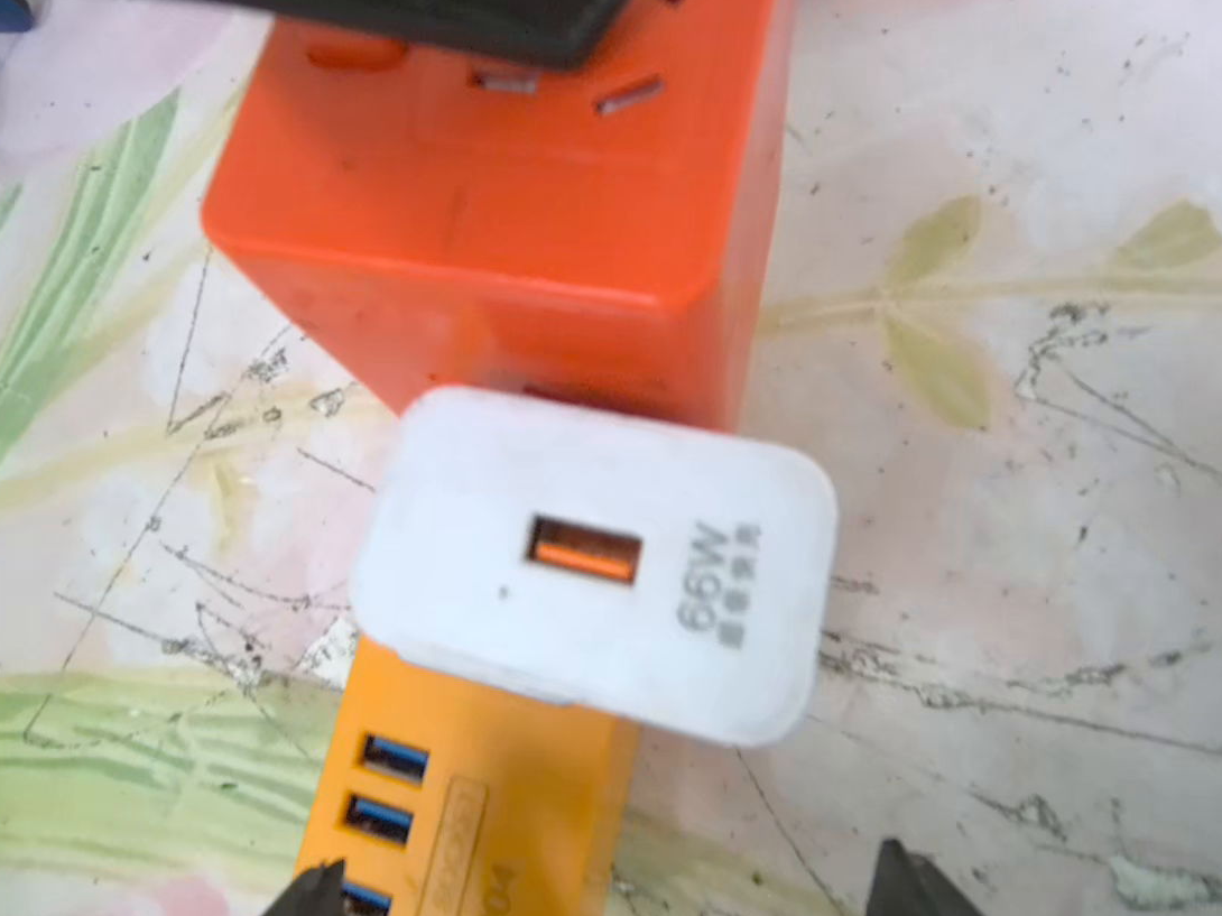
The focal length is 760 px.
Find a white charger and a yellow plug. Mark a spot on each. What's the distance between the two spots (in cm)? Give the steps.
White charger: pixel (596, 556), depth ≈ 8.3 cm
Yellow plug: pixel (477, 785), depth ≈ 11.0 cm
Offset in the image plane ≈ 3.8 cm
Depth offset = 11.0 - 8.3 = 2.7 cm
Distance = √(offset in the image plane² + depth offset²) = √(3.8² + 2.7²) = 4.7 cm
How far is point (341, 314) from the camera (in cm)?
9.5
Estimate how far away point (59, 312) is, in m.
0.208
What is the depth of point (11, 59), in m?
0.236
